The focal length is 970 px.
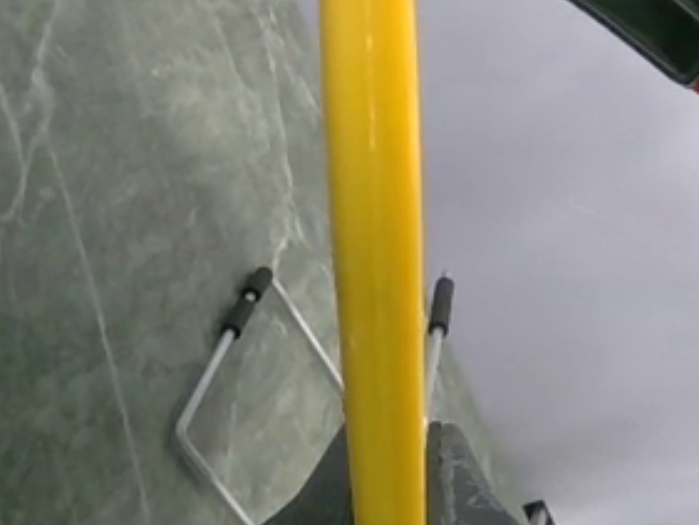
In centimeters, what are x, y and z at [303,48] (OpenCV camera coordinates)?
(-3.3, -16.1, 75.1)

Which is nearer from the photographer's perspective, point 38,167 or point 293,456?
point 38,167

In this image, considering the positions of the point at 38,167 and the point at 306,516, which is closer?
the point at 306,516

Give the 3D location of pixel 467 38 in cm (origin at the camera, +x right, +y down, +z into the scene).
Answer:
(9.5, -17.8, 78.2)

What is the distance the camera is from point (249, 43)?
2.172 ft

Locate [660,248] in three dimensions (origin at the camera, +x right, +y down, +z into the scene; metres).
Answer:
(0.256, -0.011, 0.778)

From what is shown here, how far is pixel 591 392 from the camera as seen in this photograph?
32.35 inches

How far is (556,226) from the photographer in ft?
2.614

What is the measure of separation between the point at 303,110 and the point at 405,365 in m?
0.639

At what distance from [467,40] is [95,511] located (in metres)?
0.531

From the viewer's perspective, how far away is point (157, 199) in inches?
19.24

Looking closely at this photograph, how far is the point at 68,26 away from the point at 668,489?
62.1 cm

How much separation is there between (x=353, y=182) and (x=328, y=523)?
0.041 meters

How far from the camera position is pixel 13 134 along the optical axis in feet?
1.344

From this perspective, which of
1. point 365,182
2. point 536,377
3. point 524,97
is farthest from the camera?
point 536,377

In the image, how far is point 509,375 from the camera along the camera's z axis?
0.838 m

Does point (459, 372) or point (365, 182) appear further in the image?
point (459, 372)

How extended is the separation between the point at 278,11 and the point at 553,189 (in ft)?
0.845

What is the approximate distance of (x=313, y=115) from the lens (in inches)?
28.20

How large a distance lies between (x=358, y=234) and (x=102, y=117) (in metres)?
0.421

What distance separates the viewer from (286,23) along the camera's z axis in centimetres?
73.8

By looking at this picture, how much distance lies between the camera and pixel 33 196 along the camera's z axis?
406 mm

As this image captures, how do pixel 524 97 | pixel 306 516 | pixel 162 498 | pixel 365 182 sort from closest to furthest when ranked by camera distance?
pixel 365 182
pixel 306 516
pixel 162 498
pixel 524 97
